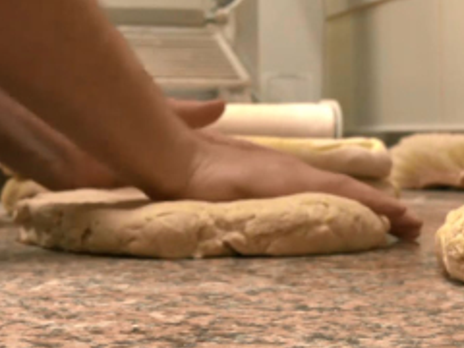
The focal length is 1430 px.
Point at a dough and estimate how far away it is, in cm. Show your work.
Pixel: (198, 225)
Edges: (16, 221), (387, 229)
Size in pixels = √((387 - 16)² + (229 - 221)²) = 371 px
True size ≈ 32.8 cm
Depth = focal length · true size / size in pixels = 1430 · 32.8 / 371 = 126.4 cm
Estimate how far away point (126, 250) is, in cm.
126.1
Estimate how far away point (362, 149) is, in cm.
150.0
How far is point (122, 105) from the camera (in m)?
1.224
